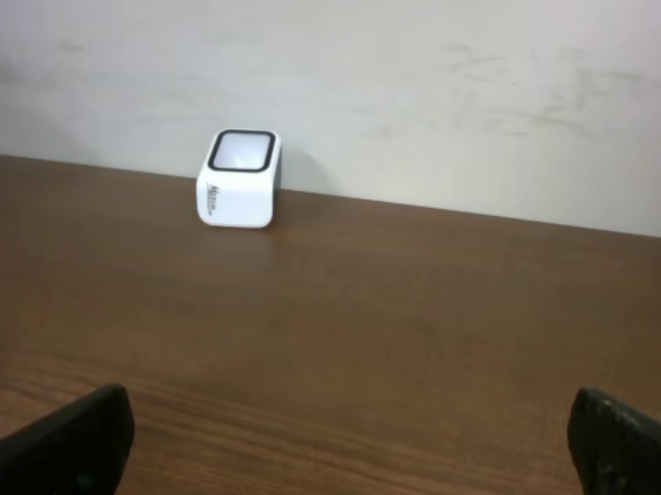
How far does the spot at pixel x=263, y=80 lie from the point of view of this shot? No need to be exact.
About 0.60 meters from the camera.
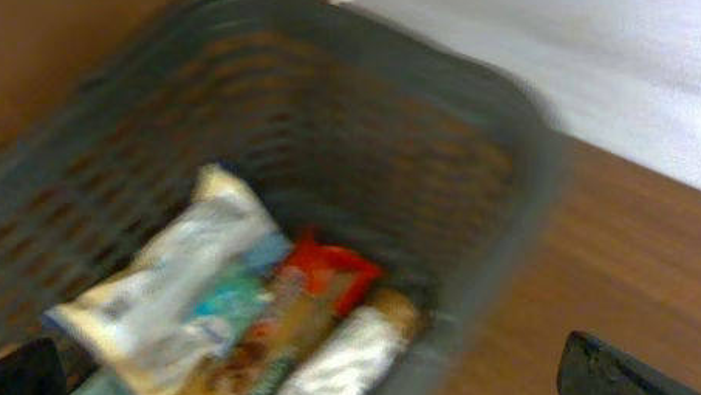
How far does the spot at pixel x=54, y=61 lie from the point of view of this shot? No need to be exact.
About 0.38 meters from the camera.
